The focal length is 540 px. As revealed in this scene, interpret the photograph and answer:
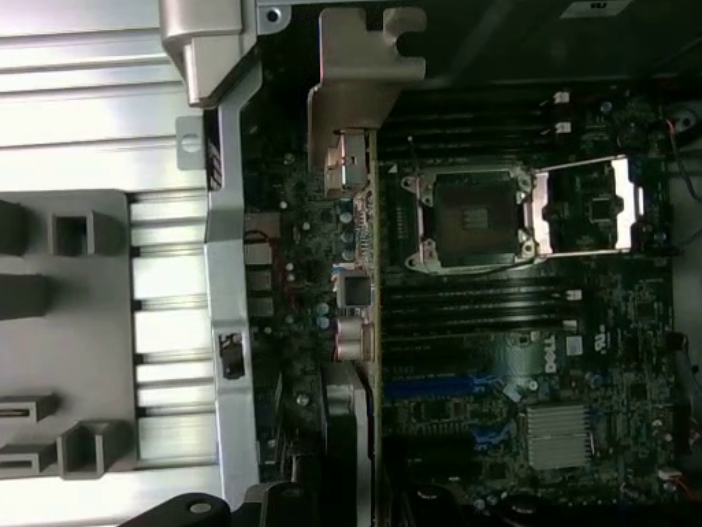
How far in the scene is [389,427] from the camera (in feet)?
1.253

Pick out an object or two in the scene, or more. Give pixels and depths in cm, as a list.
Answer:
- motherboard (500, 312): 38.7 cm

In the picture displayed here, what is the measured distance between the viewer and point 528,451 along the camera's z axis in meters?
0.385

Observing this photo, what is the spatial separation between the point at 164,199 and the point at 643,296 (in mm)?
356

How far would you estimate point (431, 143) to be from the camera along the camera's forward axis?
38.7 cm

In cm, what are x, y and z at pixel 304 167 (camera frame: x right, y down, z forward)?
(-3.3, -6.7, 38.2)

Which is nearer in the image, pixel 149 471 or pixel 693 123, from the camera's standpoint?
pixel 149 471

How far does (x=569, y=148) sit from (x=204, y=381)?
0.313 m

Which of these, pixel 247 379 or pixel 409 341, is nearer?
pixel 247 379

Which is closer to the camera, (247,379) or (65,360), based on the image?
(247,379)

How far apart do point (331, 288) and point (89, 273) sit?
17.7 cm

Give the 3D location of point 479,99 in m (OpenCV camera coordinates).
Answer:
(0.090, -0.115, 0.389)

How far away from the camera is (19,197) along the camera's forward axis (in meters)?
0.379

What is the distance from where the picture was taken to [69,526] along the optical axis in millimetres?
376

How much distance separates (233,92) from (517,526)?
0.212 metres

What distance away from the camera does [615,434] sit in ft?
1.293

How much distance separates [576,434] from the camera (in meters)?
0.385

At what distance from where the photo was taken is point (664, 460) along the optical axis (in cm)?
39.7
